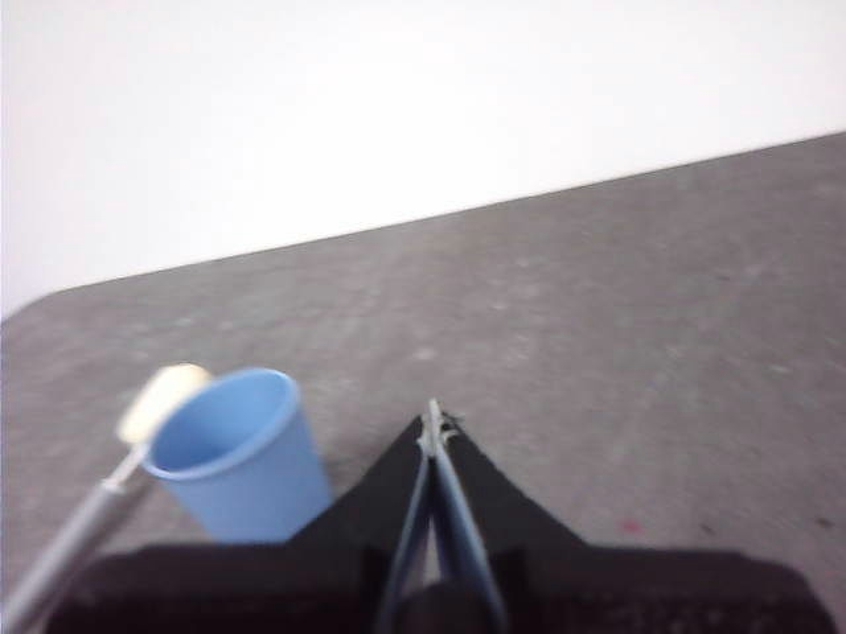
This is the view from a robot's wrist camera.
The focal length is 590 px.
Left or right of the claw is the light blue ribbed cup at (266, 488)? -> Left, I think.
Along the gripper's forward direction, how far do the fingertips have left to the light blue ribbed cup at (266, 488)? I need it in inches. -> Approx. 5.2 in.
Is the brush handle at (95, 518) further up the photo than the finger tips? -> No.
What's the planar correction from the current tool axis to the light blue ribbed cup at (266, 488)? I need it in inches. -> Move 3.3 in left and 4.6 in down.
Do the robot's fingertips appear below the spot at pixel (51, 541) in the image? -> No.
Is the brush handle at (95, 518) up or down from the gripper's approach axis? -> It's down.
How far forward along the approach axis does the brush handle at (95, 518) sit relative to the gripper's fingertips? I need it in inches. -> 9.4 in forward.
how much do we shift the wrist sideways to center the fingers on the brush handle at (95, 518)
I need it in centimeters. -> Around 24.5 cm left.
